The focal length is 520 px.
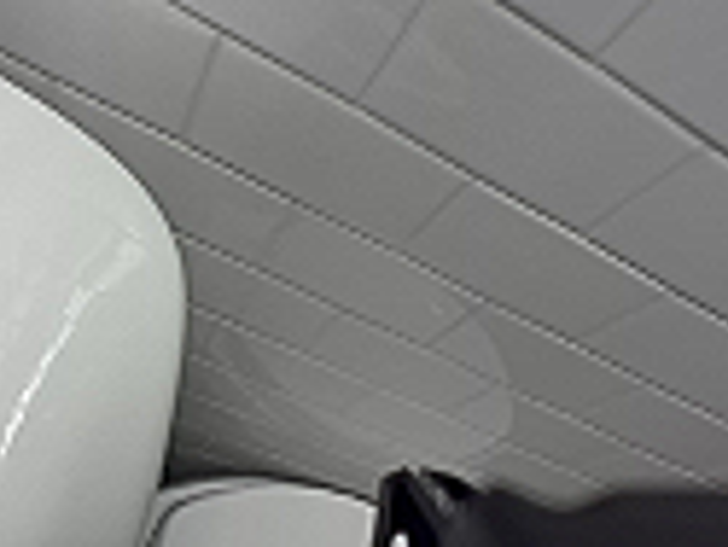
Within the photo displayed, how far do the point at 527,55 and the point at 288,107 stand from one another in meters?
0.12

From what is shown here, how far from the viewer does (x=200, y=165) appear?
0.33 m

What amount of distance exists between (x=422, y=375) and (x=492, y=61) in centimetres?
28.0

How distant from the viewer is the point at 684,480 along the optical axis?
0.52 metres

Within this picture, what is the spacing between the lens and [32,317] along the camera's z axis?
0.627 feet

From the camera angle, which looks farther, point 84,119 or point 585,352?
point 585,352

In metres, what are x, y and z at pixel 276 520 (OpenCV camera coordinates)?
(-0.095, 0.269, 0.552)

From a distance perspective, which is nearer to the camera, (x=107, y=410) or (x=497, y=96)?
(x=107, y=410)

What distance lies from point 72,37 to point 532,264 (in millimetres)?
304

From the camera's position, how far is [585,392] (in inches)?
17.46

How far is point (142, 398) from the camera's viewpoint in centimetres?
19.6

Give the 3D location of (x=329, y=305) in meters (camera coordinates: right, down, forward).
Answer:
(-0.028, 0.025, 0.411)

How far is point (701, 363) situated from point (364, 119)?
0.994ft

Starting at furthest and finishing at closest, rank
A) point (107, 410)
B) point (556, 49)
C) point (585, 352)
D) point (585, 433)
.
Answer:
1. point (585, 433)
2. point (585, 352)
3. point (556, 49)
4. point (107, 410)

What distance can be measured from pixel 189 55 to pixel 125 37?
0.04m

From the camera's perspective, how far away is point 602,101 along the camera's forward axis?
0.27m

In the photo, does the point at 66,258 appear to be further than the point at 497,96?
No

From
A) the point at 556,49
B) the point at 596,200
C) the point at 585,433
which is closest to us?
the point at 556,49

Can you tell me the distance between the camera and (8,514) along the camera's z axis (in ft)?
0.51

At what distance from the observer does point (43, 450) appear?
0.17 metres

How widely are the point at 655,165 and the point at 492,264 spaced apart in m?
0.11

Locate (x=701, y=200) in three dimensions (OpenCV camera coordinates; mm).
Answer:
(179, -39, 295)

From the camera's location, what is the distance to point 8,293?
7.52 inches
